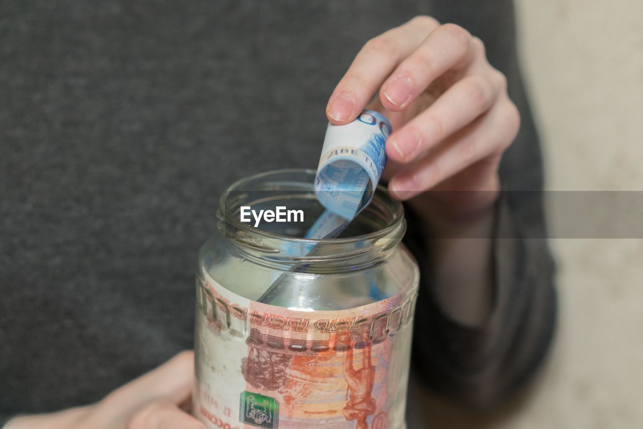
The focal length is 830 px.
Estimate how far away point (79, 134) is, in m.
0.475
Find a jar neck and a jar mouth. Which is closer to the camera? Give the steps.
Jar neck: at (303, 249), depth: about 33.9 cm
Jar mouth: at (303, 192), depth: about 40.8 cm
Compare the depths: 33.9 < 40.8
Closer to the camera: jar neck
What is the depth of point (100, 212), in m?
0.481
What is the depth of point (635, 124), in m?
0.419
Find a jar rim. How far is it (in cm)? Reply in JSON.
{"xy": [275, 235], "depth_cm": 33.9}
